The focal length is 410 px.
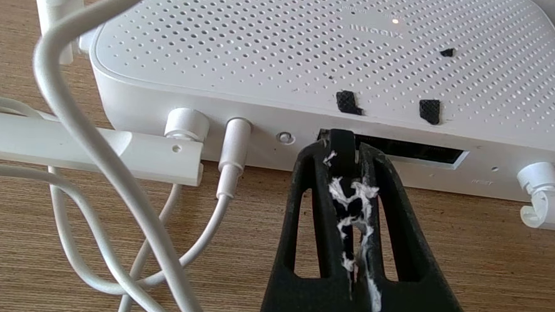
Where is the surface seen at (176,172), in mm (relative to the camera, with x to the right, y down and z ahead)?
(-31, 5, 128)

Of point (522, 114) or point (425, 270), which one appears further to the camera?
point (522, 114)

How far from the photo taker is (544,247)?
15.7cm

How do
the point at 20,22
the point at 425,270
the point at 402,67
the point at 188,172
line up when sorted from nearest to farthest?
the point at 425,270
the point at 188,172
the point at 402,67
the point at 20,22

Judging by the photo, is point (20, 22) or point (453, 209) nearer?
point (453, 209)

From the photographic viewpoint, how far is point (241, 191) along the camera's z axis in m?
0.158

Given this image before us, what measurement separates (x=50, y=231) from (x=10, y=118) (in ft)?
0.125

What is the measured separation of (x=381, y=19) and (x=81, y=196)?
0.137 meters

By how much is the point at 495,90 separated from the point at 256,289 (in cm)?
12.1

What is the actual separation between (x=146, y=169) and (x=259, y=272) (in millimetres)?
50

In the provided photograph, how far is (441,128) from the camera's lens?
14.2cm

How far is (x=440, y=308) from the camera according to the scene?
0.071 meters

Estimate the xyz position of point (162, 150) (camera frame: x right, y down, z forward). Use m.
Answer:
(-0.035, -0.001, 0.130)

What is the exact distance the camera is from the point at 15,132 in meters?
0.128

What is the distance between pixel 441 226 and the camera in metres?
0.159

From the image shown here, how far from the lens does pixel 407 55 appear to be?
0.164 m

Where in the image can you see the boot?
(341, 140)

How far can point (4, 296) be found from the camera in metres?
0.124
